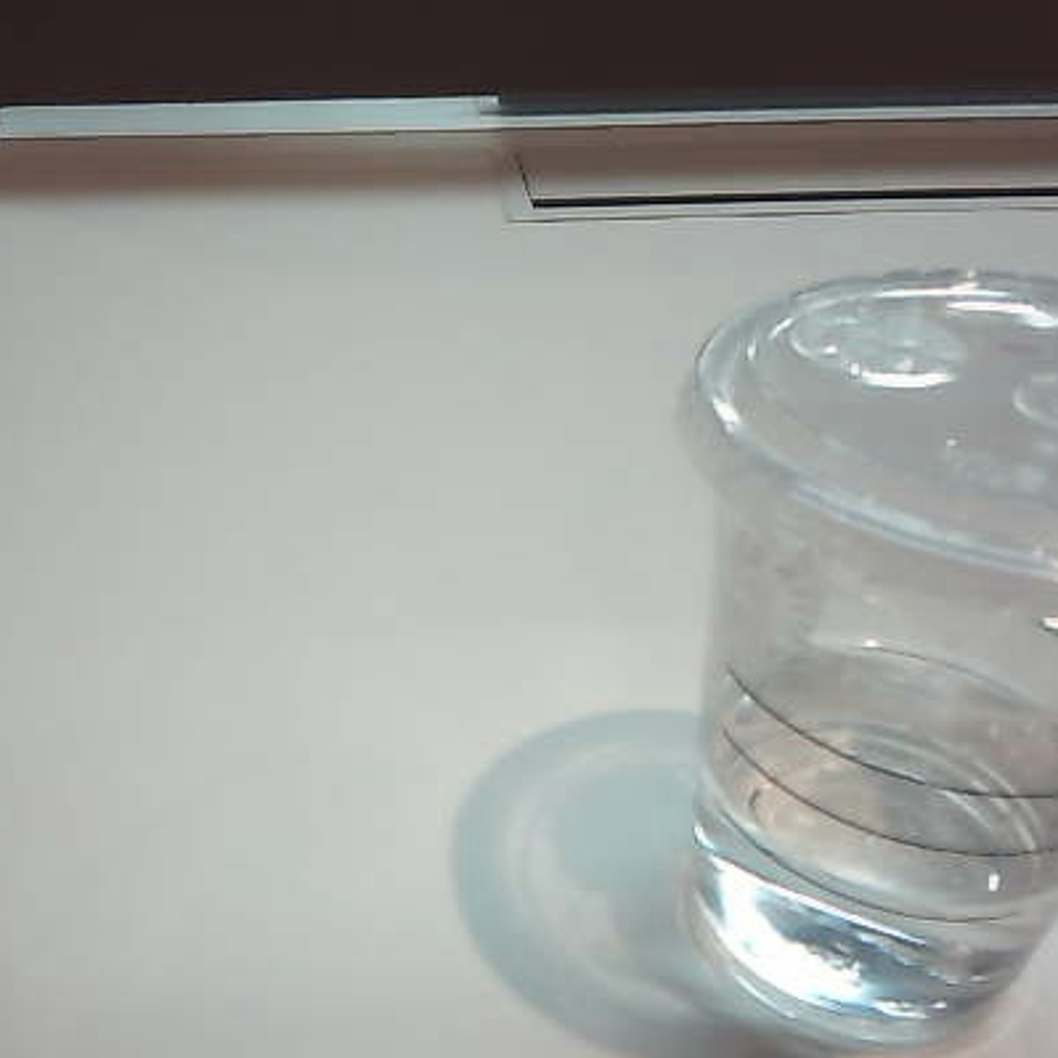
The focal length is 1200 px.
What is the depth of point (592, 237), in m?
0.584
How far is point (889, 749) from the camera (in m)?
0.187
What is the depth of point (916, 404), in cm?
18.4
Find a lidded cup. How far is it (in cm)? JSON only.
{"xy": [940, 664], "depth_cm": 17.1}
